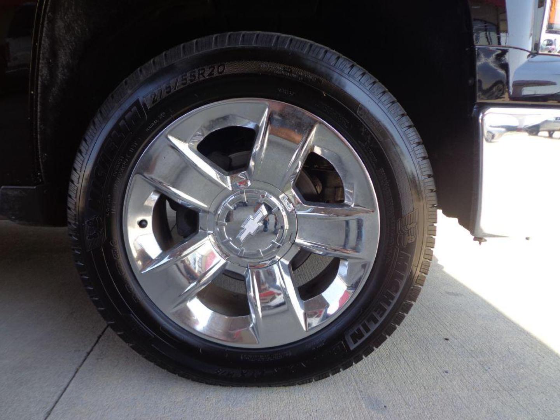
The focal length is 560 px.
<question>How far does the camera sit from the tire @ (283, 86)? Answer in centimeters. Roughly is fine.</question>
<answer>Maybe 120 centimeters.</answer>
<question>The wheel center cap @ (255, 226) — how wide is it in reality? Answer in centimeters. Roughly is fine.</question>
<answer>19 centimeters, roughly.</answer>
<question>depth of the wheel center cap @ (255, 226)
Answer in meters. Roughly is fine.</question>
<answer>It's 1.25 meters away.</answer>
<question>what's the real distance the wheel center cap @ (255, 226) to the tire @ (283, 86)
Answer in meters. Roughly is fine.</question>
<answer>~0.31 meters</answer>
